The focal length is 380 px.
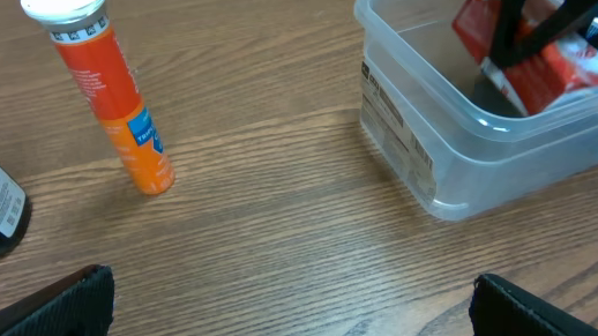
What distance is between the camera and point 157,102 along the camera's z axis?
318 mm

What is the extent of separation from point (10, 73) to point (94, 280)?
1.197ft

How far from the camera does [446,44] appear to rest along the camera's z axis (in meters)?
0.288

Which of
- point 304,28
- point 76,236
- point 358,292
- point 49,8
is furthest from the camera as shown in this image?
point 304,28

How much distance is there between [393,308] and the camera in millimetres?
211

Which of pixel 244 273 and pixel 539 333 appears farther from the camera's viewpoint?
pixel 244 273

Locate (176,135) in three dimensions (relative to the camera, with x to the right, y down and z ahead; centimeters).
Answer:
(-9.7, -2.6, 29.4)

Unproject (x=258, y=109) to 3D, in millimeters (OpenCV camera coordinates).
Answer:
(-34, -49, 311)

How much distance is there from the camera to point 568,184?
0.261 metres

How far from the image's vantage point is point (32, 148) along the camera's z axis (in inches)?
11.28

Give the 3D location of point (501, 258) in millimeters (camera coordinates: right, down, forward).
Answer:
(122, 54, 229)

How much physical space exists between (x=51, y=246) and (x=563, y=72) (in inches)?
12.61

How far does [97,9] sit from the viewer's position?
0.157m

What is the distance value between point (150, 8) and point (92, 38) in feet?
0.963

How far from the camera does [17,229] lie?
0.233 m

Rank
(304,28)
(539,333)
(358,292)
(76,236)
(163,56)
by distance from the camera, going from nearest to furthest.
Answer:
(539,333), (358,292), (76,236), (163,56), (304,28)

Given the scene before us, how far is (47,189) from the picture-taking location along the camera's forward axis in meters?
0.262

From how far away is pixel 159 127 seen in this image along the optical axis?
11.78 inches

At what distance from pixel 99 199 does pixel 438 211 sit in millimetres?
227

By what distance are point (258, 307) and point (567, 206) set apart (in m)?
0.211

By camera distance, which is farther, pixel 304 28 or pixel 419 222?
pixel 304 28

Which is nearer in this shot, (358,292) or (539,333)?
(539,333)

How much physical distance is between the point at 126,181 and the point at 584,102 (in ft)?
0.906
